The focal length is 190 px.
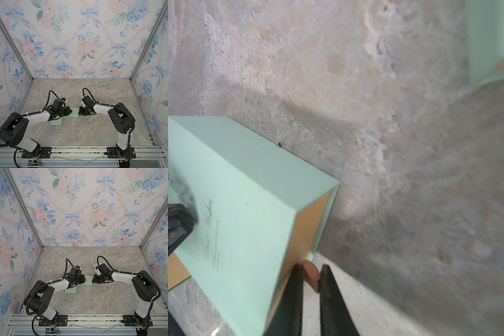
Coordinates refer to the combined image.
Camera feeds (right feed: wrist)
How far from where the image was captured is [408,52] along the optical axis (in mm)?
72

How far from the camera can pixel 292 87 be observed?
96 mm

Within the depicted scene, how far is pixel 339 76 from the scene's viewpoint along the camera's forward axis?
84mm

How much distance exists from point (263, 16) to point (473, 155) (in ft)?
0.374

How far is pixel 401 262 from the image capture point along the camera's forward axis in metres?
0.087

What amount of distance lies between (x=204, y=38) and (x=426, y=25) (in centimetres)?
13.8

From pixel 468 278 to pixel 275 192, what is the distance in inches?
3.08

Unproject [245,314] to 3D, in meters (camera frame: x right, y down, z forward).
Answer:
(-0.045, 0.069, 0.089)

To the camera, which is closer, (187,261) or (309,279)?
(309,279)

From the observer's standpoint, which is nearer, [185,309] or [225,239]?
[225,239]

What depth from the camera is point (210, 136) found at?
90 mm

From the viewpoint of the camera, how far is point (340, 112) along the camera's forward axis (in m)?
0.087

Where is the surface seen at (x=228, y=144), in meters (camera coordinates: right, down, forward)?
(-0.055, -0.011, 0.090)

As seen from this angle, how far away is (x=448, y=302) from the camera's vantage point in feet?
0.268

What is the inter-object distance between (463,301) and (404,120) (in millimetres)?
69

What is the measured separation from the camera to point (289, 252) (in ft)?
0.243

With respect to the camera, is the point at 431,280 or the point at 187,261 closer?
the point at 431,280

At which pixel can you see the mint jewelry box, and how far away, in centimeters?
[237,209], 7.9 centimeters
